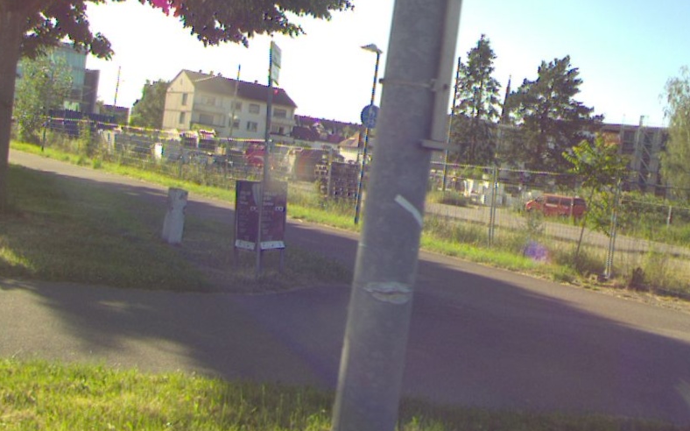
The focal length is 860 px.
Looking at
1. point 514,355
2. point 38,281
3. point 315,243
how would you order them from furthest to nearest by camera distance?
point 315,243, point 38,281, point 514,355

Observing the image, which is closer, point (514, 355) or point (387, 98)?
point (387, 98)

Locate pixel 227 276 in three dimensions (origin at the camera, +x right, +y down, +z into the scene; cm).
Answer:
(-150, 75, 1130)

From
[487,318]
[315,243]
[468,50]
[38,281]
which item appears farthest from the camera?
[315,243]

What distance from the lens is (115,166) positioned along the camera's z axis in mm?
39925

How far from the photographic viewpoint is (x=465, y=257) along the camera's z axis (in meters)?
17.5

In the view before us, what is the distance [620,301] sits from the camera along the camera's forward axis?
13.6 meters

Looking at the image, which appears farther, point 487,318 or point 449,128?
point 487,318

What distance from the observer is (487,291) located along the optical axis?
13.0 m

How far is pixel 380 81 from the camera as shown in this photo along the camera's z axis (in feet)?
8.66

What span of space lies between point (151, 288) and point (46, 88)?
49.3m

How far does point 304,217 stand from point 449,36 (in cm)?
2056

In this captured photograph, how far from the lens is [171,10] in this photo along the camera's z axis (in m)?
13.9

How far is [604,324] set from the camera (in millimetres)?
11004

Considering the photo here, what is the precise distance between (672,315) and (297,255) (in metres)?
5.84

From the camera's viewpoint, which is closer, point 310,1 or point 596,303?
point 310,1

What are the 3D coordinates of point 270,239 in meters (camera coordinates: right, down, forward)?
(-0.97, 0.30, 11.47)

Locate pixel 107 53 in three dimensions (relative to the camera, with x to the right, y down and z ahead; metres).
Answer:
(-4.27, -2.81, 15.74)

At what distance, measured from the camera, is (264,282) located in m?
11.0

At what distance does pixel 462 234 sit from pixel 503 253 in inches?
64.3

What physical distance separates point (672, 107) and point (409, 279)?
232 feet

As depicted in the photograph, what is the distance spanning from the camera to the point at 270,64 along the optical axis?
1132 centimetres

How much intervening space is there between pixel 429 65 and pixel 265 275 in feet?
29.3
